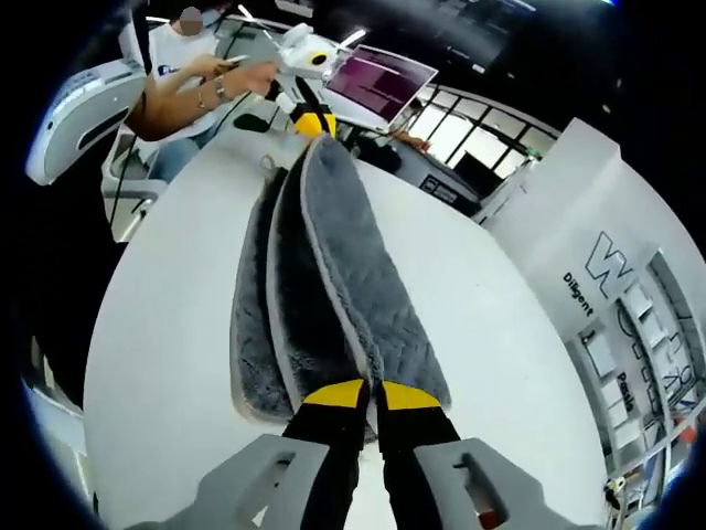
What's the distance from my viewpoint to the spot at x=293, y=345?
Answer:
It's roughly 0.160 meters from the lens.
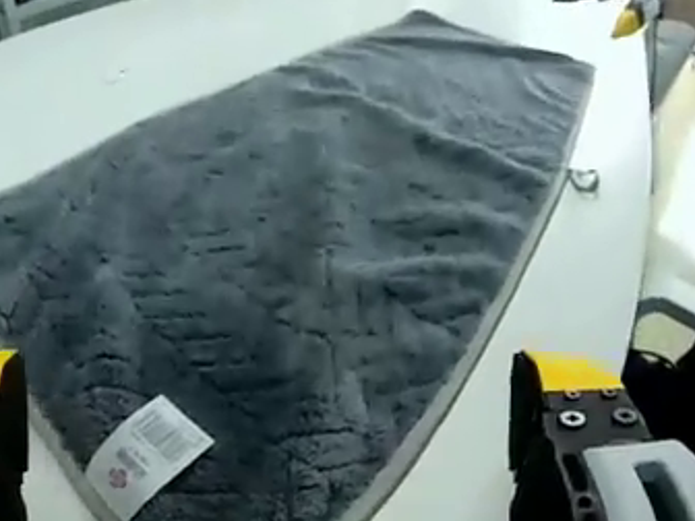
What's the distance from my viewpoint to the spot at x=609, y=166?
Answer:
It's roughly 0.338 meters from the lens.
